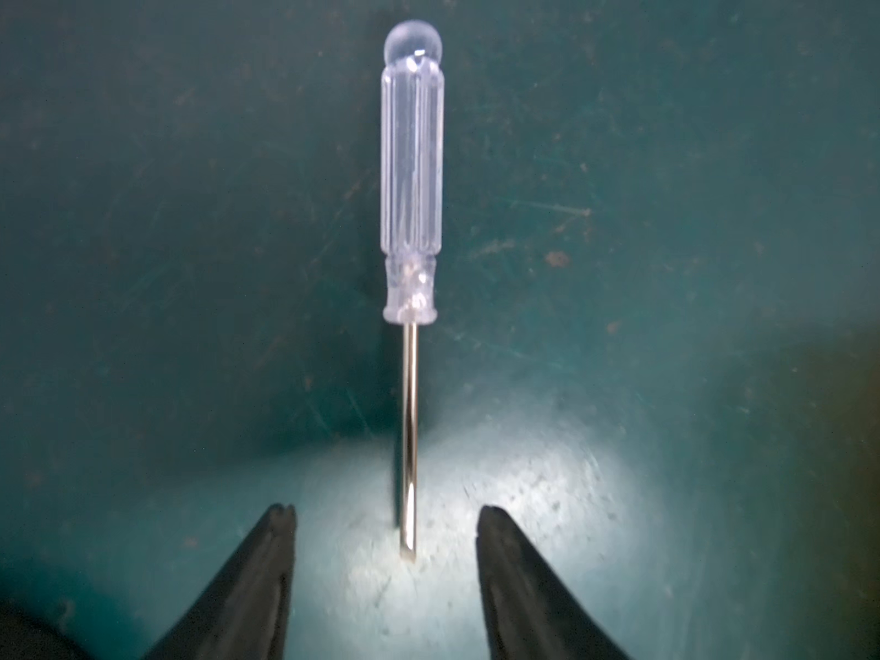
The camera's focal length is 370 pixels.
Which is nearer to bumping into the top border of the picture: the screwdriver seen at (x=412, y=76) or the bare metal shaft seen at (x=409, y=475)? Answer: The screwdriver
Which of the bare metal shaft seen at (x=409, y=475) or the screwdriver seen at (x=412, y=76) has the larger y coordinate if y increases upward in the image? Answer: The screwdriver
